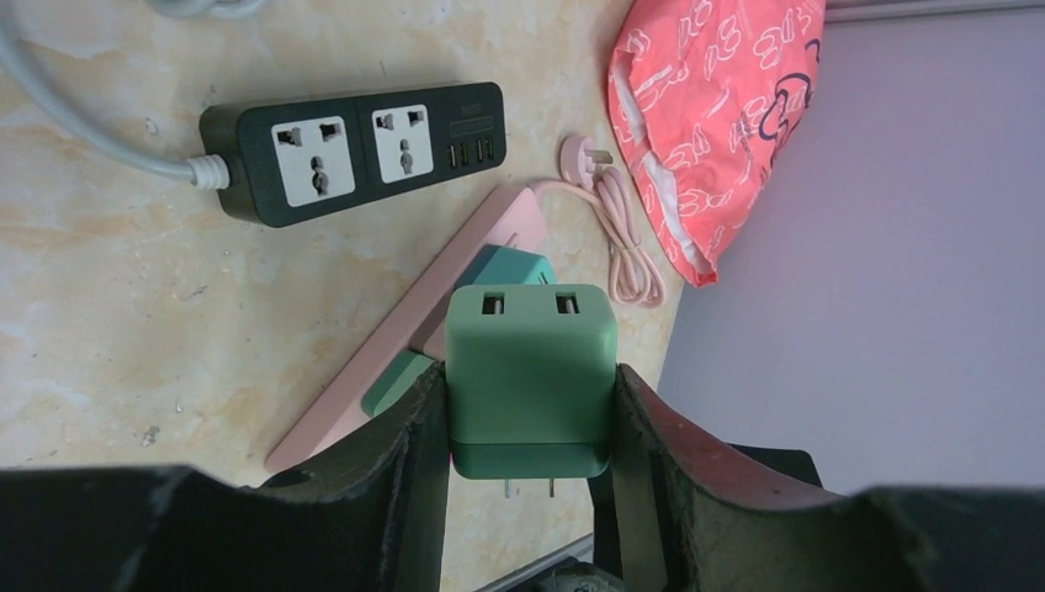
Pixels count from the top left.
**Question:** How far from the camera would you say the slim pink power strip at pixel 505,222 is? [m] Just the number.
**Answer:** 0.343

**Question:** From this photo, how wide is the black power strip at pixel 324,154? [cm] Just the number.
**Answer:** 4.8

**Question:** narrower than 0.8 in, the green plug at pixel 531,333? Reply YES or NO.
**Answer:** NO

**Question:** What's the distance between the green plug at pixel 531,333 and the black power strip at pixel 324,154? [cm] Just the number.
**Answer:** 15.9

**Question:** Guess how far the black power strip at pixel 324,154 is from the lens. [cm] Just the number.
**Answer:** 23.1

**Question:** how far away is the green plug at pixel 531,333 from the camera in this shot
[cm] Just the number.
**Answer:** 12.1

